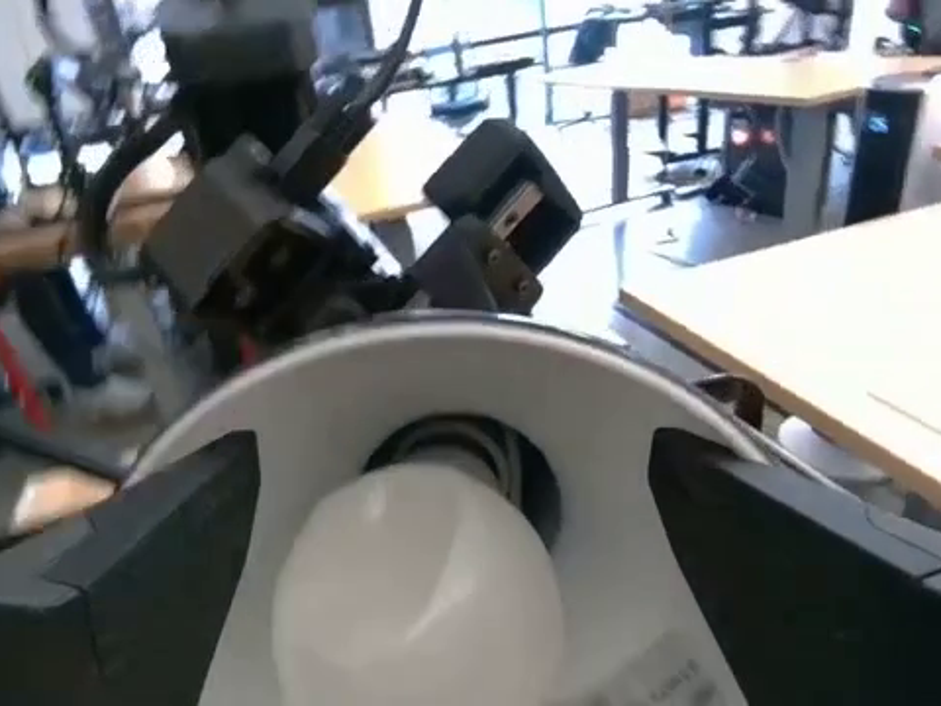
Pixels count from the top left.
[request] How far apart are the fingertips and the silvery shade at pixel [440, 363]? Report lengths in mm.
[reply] 19 millimeters
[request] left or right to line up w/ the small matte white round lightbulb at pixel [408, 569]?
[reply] left
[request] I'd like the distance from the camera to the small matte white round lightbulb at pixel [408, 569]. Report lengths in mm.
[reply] 115 millimeters
